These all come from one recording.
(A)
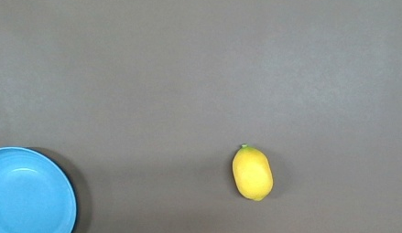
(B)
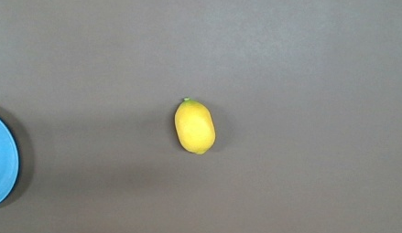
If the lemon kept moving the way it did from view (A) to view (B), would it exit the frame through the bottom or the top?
The top

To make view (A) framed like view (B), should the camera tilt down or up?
Down

